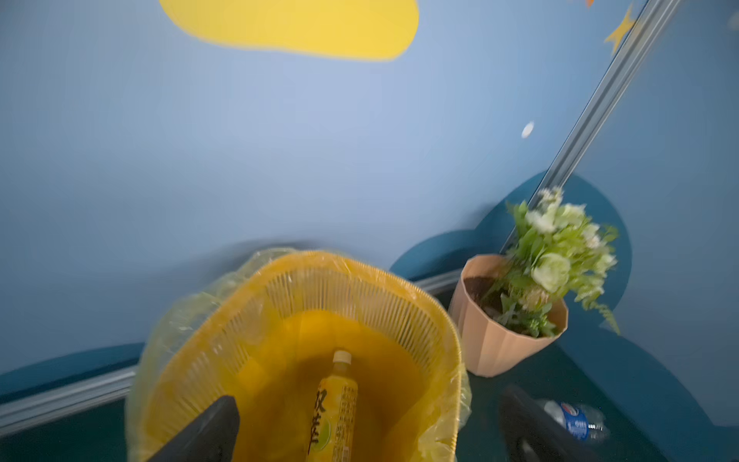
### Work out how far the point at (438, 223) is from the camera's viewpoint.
52.9 centimeters

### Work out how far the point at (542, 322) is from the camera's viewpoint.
43.5 centimeters

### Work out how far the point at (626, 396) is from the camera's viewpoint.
54.0 centimeters

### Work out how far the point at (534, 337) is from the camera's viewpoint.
43.8 centimeters

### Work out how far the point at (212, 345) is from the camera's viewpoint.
24.0 centimeters

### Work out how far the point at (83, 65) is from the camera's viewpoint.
19.8 centimeters

